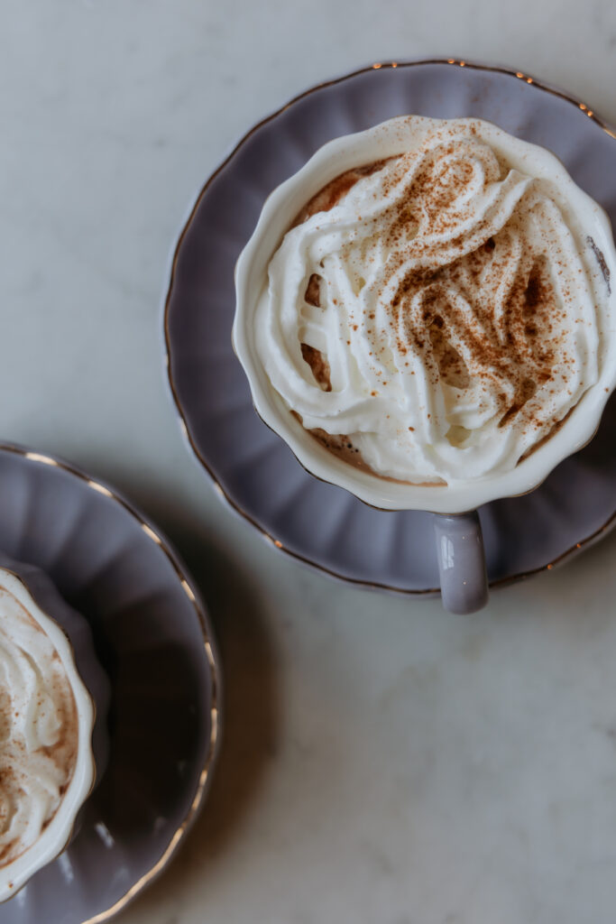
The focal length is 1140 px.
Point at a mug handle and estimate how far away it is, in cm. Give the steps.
Position in the image: (461, 562)
Endpoints: (455, 513), (466, 612)
Size in pixels = √((466 - 455)² + (612 - 513)²) = 100 px
Actual size ≈ 2.3 cm
Distance = focal length · actual size / size in pixels = 1140 · 2.3 / 100 = 26.2 cm
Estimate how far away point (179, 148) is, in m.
0.311
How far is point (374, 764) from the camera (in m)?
0.312
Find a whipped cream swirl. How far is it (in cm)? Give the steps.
Position in the image: (433, 311)
Endpoints: (367, 464), (505, 137)
Size in pixels = √((505 - 367)² + (464 - 137)²) = 355 px
Actual size ≈ 8.1 cm
Distance = focal length · actual size / size in pixels = 1140 · 8.1 / 355 = 26.0 cm
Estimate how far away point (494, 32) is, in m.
0.302
